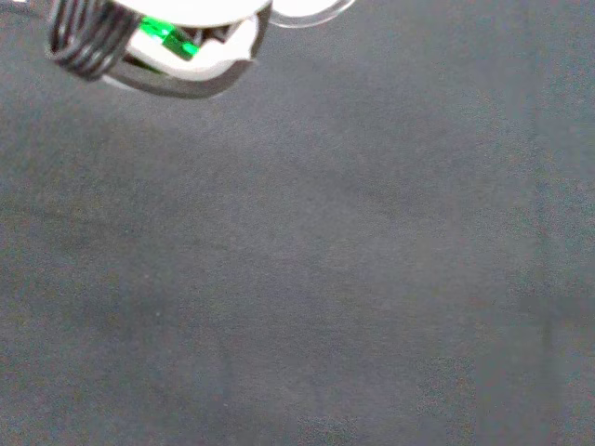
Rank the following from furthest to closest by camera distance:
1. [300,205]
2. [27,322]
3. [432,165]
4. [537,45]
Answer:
[537,45] → [432,165] → [300,205] → [27,322]

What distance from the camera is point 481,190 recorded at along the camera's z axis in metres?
0.256

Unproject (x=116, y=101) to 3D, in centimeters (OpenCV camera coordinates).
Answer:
(-7.8, -5.2, 24.5)

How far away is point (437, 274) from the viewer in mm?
231

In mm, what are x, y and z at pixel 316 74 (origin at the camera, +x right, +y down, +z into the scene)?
(8, -72, 273)

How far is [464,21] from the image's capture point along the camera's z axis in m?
0.311

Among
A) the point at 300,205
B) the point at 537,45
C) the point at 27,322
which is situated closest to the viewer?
the point at 27,322

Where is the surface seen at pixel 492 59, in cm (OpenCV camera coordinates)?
(10.0, -8.6, 30.0)

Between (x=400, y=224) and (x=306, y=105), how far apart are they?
0.235ft

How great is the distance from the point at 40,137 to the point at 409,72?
0.173 metres

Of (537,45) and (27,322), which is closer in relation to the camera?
(27,322)

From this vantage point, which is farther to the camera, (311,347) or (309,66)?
(309,66)

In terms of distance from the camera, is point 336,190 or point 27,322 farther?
point 336,190

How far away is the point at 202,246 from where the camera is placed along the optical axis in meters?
0.218

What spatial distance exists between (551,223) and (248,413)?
0.514 feet

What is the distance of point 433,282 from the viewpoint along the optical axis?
22.9 cm

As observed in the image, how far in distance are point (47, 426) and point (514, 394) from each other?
162 mm

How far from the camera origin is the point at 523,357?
22.0cm

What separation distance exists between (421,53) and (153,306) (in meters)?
0.186

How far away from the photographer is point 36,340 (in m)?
0.191

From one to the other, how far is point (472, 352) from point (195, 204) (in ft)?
0.399

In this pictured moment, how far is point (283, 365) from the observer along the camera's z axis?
20.2 cm

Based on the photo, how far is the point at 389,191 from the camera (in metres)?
0.247
